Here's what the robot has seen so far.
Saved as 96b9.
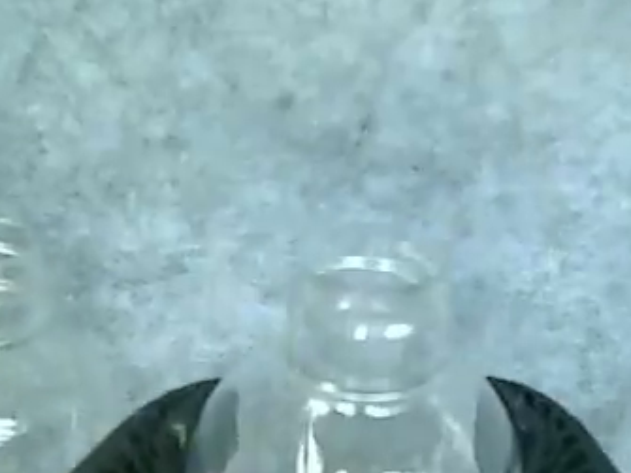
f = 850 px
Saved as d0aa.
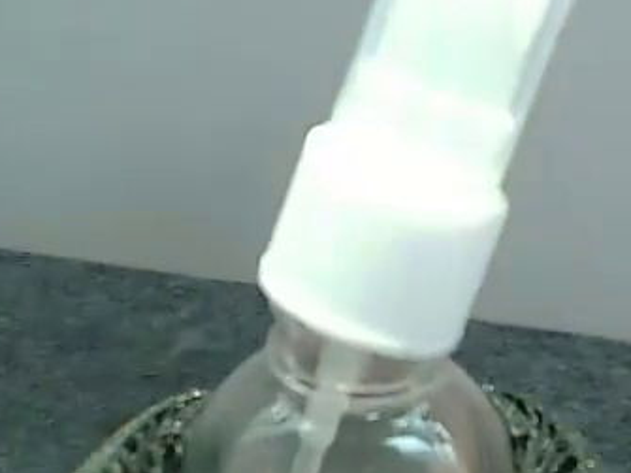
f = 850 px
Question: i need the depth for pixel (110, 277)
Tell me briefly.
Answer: Looks like 0.289 m.

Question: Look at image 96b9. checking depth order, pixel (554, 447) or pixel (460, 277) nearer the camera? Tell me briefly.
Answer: The nearer one is pixel (554, 447).

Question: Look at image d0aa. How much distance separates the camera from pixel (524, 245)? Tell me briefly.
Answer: About 0.258 m from the camera.

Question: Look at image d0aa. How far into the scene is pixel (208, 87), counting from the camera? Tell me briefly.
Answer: Roughly 0.252 m from the viewpoint.

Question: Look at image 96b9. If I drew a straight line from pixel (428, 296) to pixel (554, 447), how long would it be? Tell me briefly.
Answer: Roughly 0.042 m.

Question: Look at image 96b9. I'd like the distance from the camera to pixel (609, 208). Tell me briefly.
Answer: Estimated at 0.138 m.

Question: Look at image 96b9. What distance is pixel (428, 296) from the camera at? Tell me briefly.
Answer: Pixel (428, 296) sits about 0.143 m away.

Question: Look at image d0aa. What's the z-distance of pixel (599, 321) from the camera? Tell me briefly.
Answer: It's about 0.267 m away.

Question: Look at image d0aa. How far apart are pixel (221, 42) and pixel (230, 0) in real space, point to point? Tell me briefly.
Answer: About 0.013 m apart.

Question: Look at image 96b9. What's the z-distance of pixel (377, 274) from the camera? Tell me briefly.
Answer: It's 0.142 m away.

